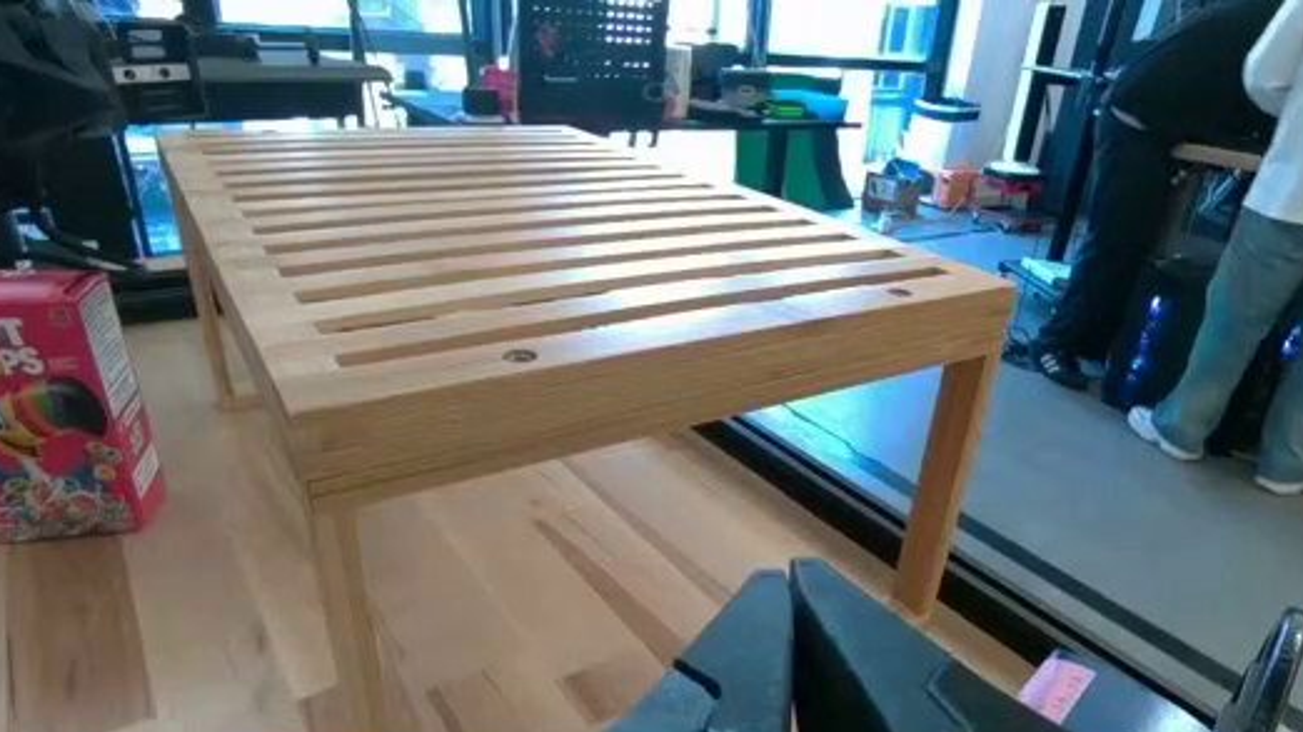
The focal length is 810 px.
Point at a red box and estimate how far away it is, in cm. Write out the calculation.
Location: (21, 395)
Opposite edges: (18, 273), (42, 539)
Apparent span = sqrt((42 - 18)**2 + (539 - 273)**2) = 267 px
Physical span ~ 12.8 cm
Depth = focal length * physical span / apparent span = 810 * 12.8 / 267 = 38.8 cm
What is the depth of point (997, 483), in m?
2.30
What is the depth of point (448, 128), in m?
0.53
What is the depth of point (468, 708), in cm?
32.2
